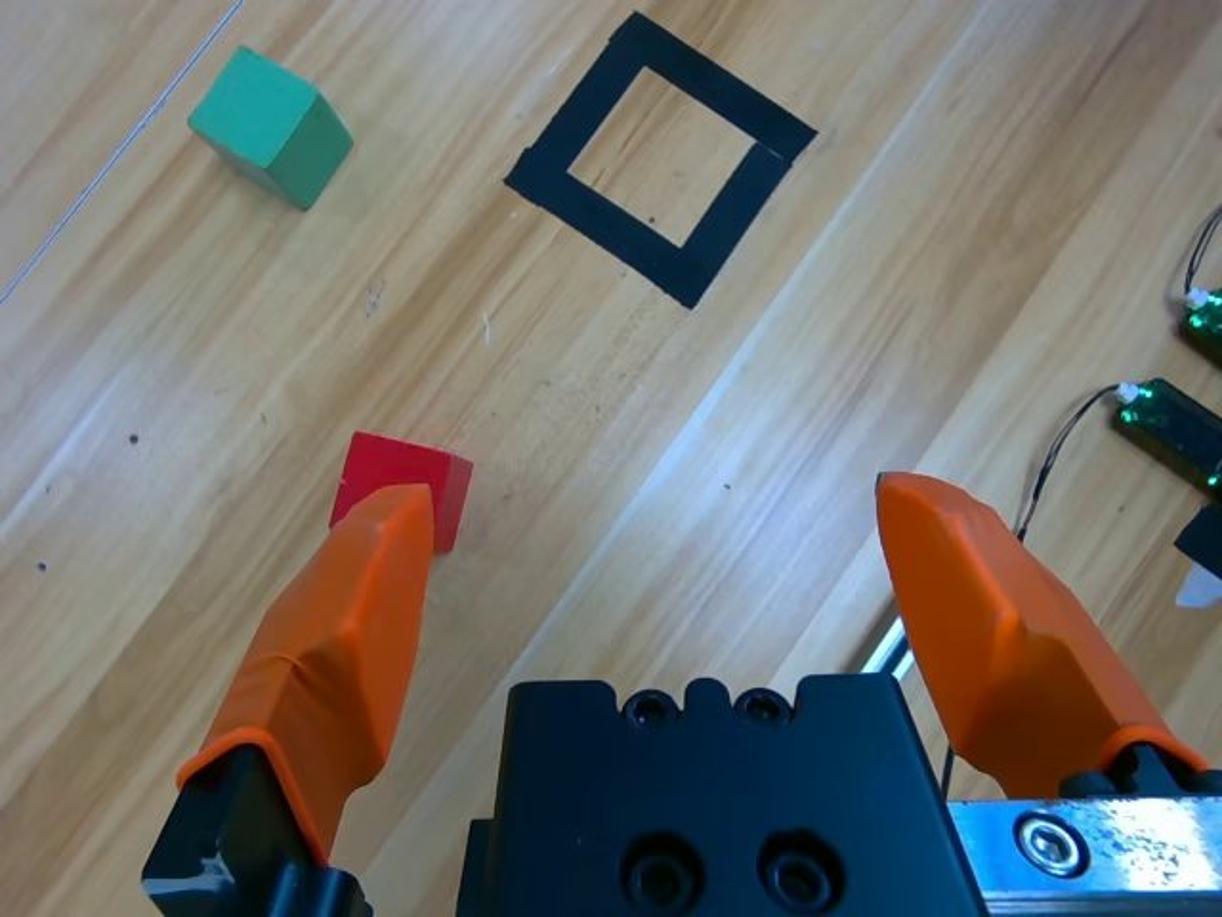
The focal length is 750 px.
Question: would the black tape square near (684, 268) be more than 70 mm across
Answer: yep

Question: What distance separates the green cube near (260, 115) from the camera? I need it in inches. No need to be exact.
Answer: 12 in

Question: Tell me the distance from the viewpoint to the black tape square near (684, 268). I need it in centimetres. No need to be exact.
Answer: 33 cm

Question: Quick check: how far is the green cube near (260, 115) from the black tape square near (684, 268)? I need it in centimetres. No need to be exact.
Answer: 18 cm

